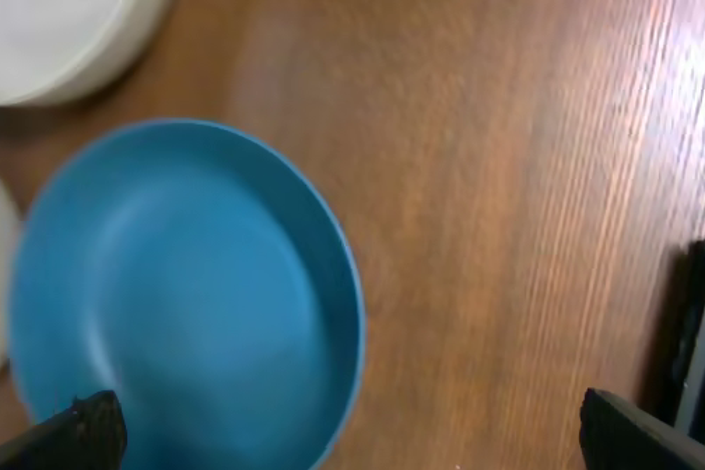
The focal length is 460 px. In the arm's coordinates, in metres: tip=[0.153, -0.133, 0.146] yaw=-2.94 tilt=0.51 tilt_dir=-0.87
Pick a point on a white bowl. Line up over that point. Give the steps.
White bowl: pixel (2, 53)
Spot straight below the gripper: (417, 319)
Gap right in the picture ~ -0.276 m
Gap up in the picture ~ 0.169 m
Picture right, in the arm's axes = (cos(yaw), sin(yaw)) = (cos(-2.94), sin(-2.94)) = (-0.980, -0.200)
Picture up, in the arm's axes = (-sin(yaw), cos(yaw)) = (0.200, -0.980)
Move = gap right * picture right + gap up * picture up = -0.276 * (-0.980, -0.200) + 0.169 * (0.200, -0.980) = (0.304, -0.110) m
Goal = tip + move = (0.153, -0.133) + (0.304, -0.110) = (0.457, -0.243) m
Length of the move = sqrt(0.304**2 + (-0.110)**2) = 0.323 m
Lined up already (within 0.02 m)? 0.323 >= 0.02, so no
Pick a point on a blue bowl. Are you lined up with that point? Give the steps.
Blue bowl: pixel (185, 298)
Spot straight below the gripper: (417, 319)
Gap right in the picture ~ -0.137 m
Gap up in the picture ~ 0.008 m
Picture right, in the arm's axes = (cos(yaw), sin(yaw)) = (cos(-2.94), sin(-2.94)) = (-0.980, -0.200)
Picture up, in the arm's axes = (-sin(yaw), cos(yaw)) = (0.200, -0.980)
Move = gap right * picture right + gap up * picture up = -0.137 * (-0.980, -0.200) + 0.008 * (0.200, -0.980) = (0.136, 0.020) m
Goal = tip + move = (0.153, -0.133) + (0.136, 0.020) = (0.289, -0.113) m
Length of the move = sqrt(0.136**2 + 0.020**2) = 0.137 m
Lined up (within 0.02 m)? 0.137 >= 0.02, so no
